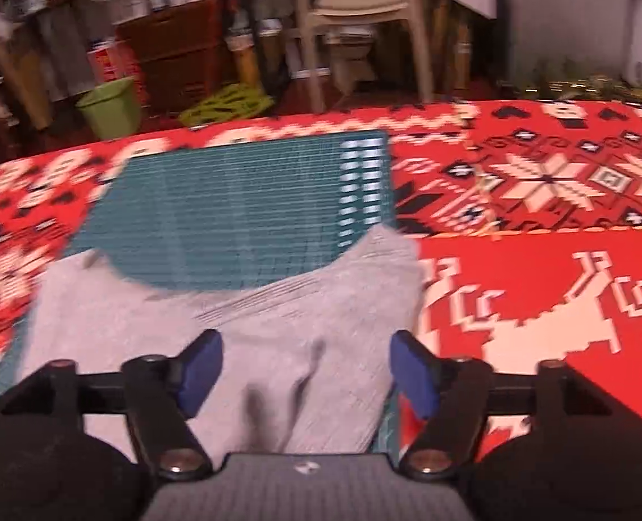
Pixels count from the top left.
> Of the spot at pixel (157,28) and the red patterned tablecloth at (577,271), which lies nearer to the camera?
the red patterned tablecloth at (577,271)
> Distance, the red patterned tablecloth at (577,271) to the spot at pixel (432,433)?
~23.3 cm
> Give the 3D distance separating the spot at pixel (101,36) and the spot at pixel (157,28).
~68.3 cm
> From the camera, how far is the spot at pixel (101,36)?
~184.6 cm
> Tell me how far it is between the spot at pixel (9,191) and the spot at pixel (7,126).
~166.6 cm
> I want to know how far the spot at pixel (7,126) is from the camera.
~157.6 cm
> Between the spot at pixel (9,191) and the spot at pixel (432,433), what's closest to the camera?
the spot at pixel (432,433)
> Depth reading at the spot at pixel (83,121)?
~190.4 cm
